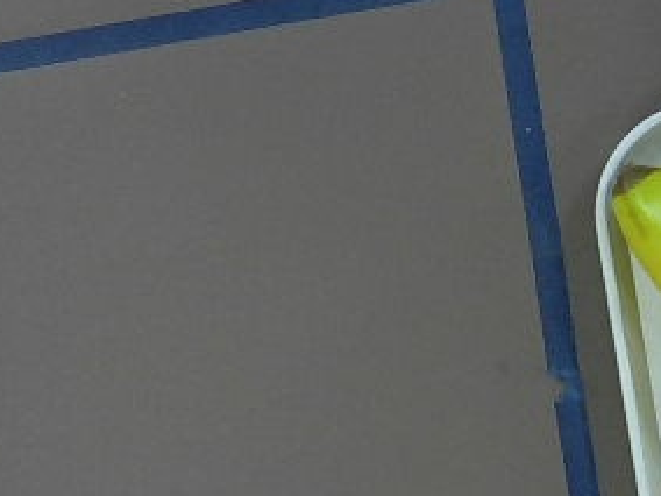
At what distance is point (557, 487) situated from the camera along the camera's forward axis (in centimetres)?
34.9

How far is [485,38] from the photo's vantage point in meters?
0.358

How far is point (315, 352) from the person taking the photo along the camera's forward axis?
1.168 ft

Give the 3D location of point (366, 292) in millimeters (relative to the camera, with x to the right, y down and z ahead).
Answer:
(12, 15, 356)

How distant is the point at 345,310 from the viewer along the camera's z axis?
1.169 ft

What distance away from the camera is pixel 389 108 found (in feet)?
1.176

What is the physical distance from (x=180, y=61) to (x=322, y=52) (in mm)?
47

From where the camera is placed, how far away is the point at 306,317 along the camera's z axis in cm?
35.7

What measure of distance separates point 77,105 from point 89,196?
31 mm

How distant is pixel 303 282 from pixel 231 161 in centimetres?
4.7

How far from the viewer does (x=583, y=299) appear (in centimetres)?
35.3

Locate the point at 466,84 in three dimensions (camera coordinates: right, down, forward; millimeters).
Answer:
(44, -53, 357)

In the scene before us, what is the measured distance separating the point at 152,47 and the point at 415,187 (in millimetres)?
99

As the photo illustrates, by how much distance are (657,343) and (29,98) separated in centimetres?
22.3

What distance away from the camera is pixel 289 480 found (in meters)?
0.354

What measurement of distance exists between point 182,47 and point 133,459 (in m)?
0.138

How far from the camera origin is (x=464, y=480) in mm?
351

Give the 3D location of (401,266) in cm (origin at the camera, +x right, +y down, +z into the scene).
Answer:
(2.3, 0.6, 35.6)
